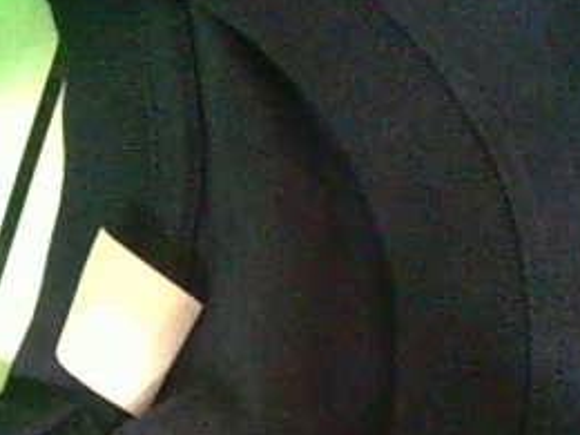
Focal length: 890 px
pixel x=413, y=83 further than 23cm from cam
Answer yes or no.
no

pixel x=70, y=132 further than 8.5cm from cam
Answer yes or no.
yes

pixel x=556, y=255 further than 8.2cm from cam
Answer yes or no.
yes

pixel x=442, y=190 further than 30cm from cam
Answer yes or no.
no

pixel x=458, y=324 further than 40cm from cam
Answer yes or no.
no

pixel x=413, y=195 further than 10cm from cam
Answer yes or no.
yes

